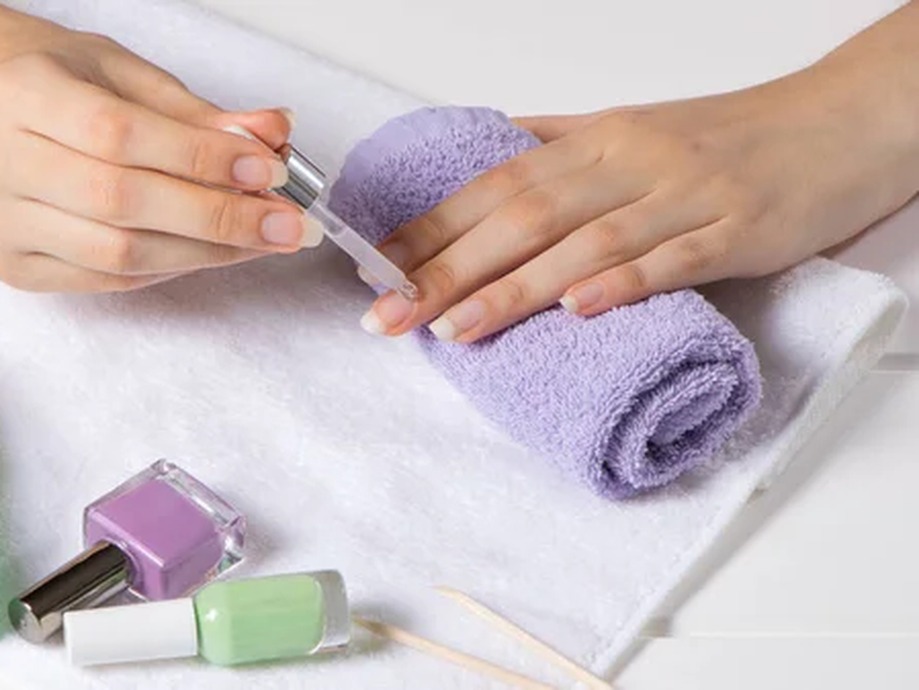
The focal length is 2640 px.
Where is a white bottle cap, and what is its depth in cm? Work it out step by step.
Position in the image: (132, 633)
Edges: (66, 637), (197, 627)
Size in the image = √((197 − 66)² + (637 − 627)²) = 131 px
Physical size ≈ 4.4 cm
Distance from the camera = focal length × physical size / size in the image = 2640 × 4.4 / 131 = 88.7 cm
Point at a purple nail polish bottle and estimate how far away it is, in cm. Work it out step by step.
Position in the image: (138, 549)
Edges: (11, 619), (226, 502)
Size in the image = √((226 − 11)² + (619 − 502)²) = 245 px
Physical size ≈ 8.5 cm
Distance from the camera = focal length × physical size / size in the image = 2640 × 8.5 / 245 = 91.6 cm
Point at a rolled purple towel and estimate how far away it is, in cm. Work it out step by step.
Position in the image: (559, 357)
Edges: (359, 144), (707, 459)
Size in the image = √((707 − 359)² + (459 − 144)²) = 469 px
Physical size ≈ 17.2 cm
Distance from the camera = focal length × physical size / size in the image = 2640 × 17.2 / 469 = 96.8 cm
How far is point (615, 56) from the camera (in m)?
1.205
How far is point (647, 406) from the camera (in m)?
0.949
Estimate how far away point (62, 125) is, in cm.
95.6
